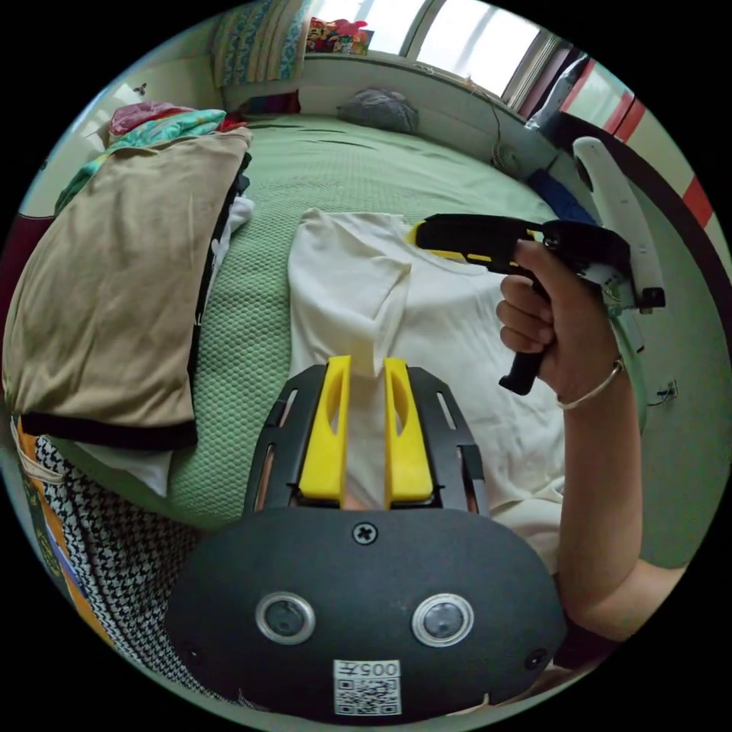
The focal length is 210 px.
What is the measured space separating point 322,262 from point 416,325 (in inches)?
5.36

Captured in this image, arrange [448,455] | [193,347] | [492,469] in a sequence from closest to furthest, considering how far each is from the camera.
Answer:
1. [448,455]
2. [193,347]
3. [492,469]

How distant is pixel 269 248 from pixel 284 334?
0.124 metres

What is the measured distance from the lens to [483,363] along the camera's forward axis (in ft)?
0.836

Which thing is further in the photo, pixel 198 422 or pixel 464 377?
pixel 464 377

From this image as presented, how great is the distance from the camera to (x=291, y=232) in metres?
0.246

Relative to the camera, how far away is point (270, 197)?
267mm

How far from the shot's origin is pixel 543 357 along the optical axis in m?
0.144

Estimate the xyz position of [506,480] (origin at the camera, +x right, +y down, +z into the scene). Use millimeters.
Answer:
(171, 137, 215)

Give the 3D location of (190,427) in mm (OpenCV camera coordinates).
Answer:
(-174, 54, 159)

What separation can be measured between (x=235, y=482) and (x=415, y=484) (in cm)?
19.5

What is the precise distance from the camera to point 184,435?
15.2 centimetres

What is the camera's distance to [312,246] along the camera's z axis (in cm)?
23.1

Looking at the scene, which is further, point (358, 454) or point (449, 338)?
point (449, 338)

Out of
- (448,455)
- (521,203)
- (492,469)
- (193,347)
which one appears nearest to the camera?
(448,455)

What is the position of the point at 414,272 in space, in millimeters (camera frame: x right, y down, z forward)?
(61, -135, 272)

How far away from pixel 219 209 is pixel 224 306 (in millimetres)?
108

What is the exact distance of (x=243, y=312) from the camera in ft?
0.676

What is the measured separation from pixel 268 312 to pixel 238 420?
0.386ft

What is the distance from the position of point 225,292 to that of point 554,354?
33.2cm

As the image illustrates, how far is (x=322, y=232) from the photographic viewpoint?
234 mm

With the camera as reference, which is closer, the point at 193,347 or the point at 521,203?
the point at 193,347

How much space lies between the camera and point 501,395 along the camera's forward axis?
0.244m
